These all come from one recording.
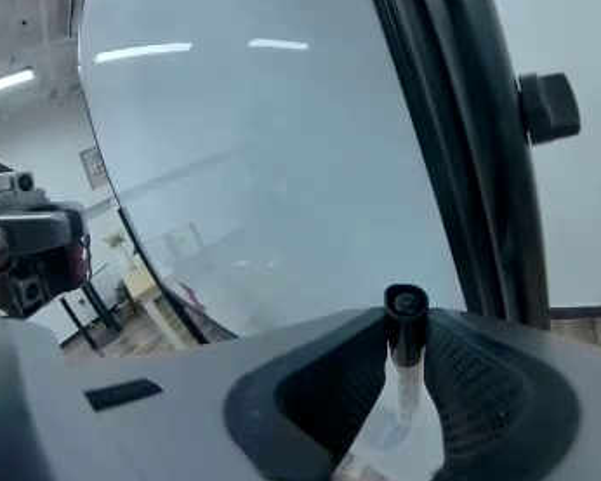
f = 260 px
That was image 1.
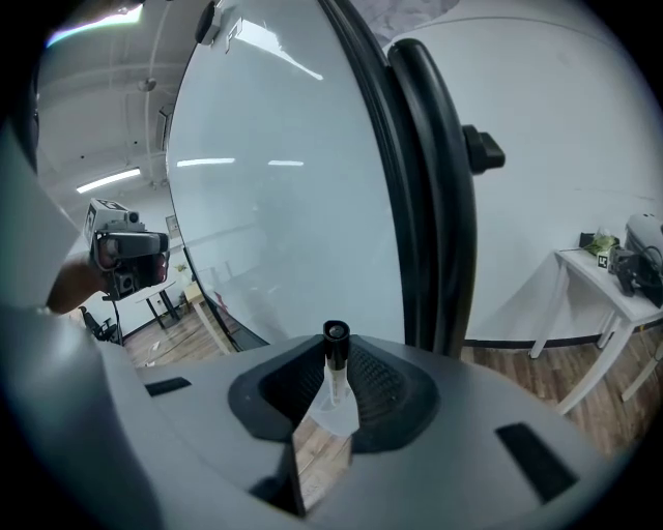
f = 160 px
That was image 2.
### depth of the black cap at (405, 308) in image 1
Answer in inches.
around 4.1 inches

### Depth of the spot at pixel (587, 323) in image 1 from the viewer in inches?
around 27.6 inches

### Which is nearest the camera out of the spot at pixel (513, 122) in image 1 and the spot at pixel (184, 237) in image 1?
the spot at pixel (513, 122) in image 1

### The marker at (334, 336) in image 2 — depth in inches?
around 3.9 inches

